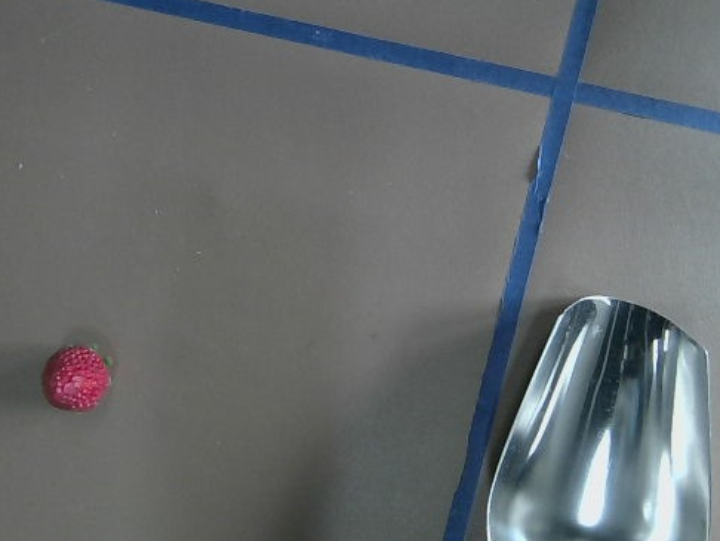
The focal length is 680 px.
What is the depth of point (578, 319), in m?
0.322
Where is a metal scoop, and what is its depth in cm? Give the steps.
Position in the image: (599, 497)
Opposite edges: (504, 452), (708, 452)
Apparent size = 708 - 504 = 204 px
Actual size ≈ 9.3 cm
Distance = focal length · actual size / apparent size = 680 · 9.3 / 204 = 31.0 cm
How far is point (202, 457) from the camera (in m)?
0.349
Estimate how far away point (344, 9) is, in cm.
33.3
